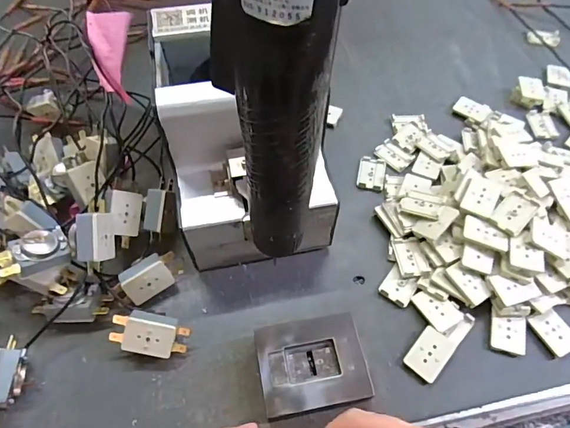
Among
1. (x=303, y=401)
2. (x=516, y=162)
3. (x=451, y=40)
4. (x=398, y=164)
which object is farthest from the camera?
(x=451, y=40)

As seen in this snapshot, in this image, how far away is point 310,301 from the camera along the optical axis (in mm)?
363

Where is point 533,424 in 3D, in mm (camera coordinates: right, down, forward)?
(217, 183, 353)

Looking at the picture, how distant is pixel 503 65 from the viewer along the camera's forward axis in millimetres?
514

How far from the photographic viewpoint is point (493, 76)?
506 millimetres

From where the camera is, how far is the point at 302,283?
0.371 meters

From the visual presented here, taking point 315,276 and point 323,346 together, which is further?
point 315,276

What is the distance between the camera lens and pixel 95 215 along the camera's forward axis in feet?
1.048

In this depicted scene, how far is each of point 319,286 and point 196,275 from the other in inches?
4.48

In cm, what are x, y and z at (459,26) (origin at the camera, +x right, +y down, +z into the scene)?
(24.1, -25.9, 56.1)

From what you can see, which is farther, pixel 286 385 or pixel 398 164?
pixel 398 164

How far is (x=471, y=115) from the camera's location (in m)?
0.468

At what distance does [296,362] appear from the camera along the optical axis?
1.038 ft

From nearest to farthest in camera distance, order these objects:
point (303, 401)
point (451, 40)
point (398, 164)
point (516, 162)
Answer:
point (303, 401) < point (516, 162) < point (398, 164) < point (451, 40)

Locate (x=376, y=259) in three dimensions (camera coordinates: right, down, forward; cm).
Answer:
(8.6, 4.3, 38.2)

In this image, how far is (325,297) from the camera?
365mm

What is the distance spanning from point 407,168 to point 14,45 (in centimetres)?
48.0

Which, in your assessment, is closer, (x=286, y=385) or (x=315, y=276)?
(x=286, y=385)

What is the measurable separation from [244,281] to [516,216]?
0.246m

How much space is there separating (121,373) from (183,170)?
170 millimetres

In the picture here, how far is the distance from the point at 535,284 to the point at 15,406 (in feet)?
1.406

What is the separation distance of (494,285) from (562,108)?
0.262 meters

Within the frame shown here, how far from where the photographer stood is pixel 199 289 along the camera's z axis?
1.206ft
